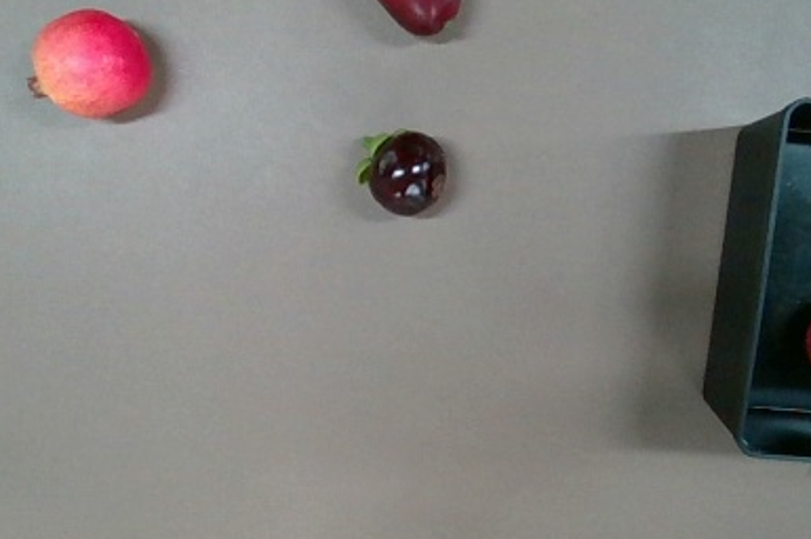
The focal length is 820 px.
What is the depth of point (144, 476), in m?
0.679
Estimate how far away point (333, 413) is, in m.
0.666
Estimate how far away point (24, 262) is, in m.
0.653
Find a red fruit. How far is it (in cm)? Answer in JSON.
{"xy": [91, 64], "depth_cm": 56.2}
